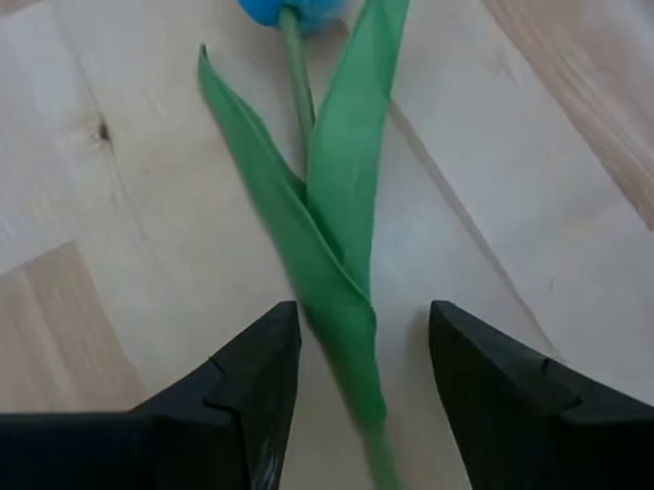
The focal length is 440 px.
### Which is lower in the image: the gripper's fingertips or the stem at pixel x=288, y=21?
In the image, the gripper's fingertips appear lower than the stem at pixel x=288, y=21.

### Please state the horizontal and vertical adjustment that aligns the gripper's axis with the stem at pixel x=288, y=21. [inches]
0.8 inches to the left and 2.7 inches up in the gripper's own frame.

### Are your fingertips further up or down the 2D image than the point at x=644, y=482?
The fingertips are further up in the 2D image.

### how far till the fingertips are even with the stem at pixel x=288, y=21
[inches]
1.2 inches.

